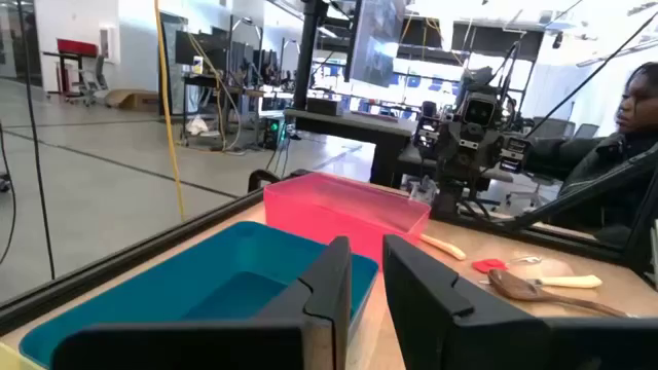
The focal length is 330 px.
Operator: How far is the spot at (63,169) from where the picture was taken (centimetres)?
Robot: 305.2
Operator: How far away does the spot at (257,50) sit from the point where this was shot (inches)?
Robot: 192.7
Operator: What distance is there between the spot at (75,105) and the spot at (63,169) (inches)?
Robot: 139.8
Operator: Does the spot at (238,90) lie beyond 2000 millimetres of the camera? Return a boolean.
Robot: true
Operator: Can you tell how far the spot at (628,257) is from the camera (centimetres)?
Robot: 64.1
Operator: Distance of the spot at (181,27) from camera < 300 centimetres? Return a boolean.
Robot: false
